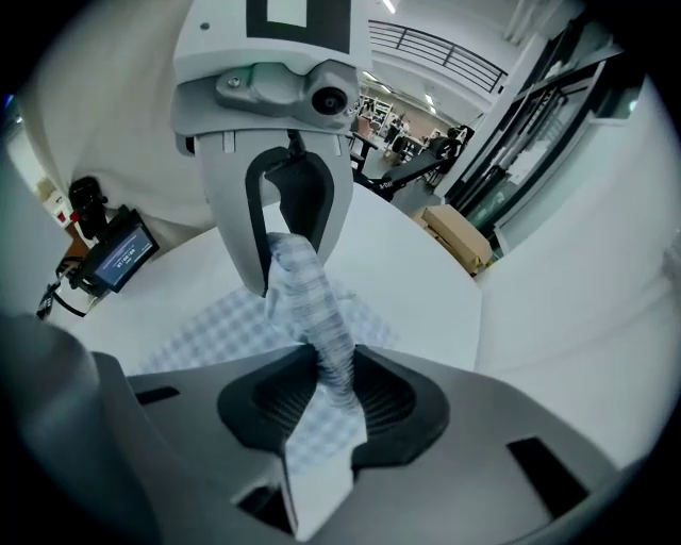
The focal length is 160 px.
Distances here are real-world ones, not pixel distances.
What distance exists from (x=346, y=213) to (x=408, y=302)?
258mm

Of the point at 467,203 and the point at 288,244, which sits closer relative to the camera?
the point at 288,244

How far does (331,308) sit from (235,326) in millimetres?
145

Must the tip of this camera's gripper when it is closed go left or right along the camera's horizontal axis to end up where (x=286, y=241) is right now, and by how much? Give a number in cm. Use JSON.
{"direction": "left", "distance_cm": 2.3}

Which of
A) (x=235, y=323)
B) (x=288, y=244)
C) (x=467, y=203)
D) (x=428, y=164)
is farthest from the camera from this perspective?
(x=467, y=203)

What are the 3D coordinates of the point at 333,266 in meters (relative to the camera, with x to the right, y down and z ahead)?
(-0.006, -0.003, 0.298)

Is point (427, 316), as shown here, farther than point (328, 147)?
Yes

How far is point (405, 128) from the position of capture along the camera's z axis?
3321 mm

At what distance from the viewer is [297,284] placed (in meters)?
0.11

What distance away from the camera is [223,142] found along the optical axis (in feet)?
0.19

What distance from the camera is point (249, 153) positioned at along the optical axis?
68 millimetres

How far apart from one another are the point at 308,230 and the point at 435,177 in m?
4.24

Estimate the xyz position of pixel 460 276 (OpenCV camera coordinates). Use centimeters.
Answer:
(39.4, 2.5, 43.9)

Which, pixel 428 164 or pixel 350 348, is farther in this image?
pixel 428 164

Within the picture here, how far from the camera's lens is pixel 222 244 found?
0.25 m

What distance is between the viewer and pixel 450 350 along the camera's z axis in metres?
0.28

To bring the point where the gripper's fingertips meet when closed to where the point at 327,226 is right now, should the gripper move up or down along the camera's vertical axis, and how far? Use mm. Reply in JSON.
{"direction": "up", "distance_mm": 84}

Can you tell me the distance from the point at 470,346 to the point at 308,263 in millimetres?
442

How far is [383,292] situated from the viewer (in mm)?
301

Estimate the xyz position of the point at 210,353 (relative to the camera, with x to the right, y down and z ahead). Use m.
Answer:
(-0.145, 0.098, 0.143)

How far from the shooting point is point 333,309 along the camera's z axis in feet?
0.36

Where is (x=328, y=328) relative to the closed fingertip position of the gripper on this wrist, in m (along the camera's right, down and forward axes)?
(0.001, -0.013, -0.003)

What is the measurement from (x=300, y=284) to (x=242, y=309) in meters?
0.14

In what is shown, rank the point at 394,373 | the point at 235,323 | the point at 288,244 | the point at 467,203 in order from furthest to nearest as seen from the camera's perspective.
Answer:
1. the point at 467,203
2. the point at 235,323
3. the point at 288,244
4. the point at 394,373

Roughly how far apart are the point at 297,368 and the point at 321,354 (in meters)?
0.02

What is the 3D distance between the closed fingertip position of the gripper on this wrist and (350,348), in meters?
0.02

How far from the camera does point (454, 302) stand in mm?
363
